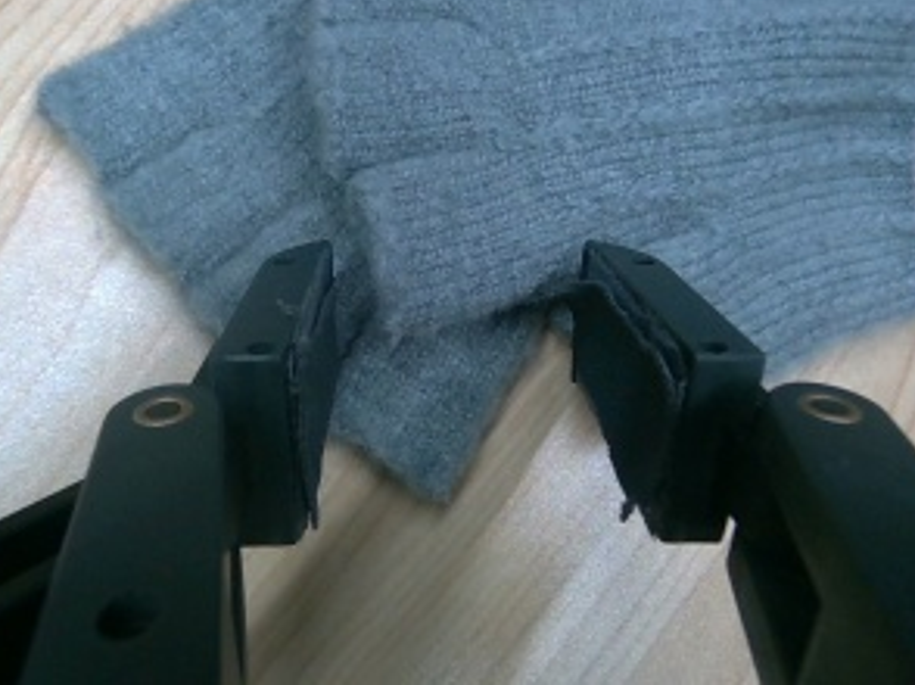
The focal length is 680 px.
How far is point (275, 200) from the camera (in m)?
0.10
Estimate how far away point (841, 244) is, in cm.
11.4
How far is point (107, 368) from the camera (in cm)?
10.8
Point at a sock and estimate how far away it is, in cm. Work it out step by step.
Pixel: (182, 113)
Edge pixels: (166, 16), (457, 484)
Size in pixels = √((457 - 166)² + (484 - 16)²) = 551 px
Physical size ≈ 9.8 cm
Distance from the camera = focal length · physical size / size in pixels = 680 · 9.8 / 551 = 12.1 cm
